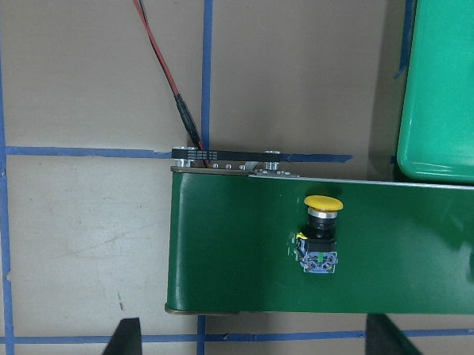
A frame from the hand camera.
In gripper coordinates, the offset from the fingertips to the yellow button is 3.5 in to the right, 0.8 in up and 9.1 in forward.
